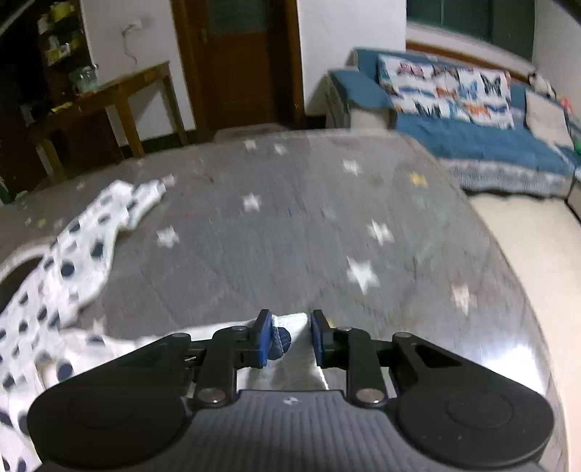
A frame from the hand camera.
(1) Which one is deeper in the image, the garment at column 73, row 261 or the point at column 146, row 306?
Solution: the garment at column 73, row 261
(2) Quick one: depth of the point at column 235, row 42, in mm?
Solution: 1561 millimeters
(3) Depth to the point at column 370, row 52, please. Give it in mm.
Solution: 1368 millimeters
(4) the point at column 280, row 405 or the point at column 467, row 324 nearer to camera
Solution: the point at column 280, row 405
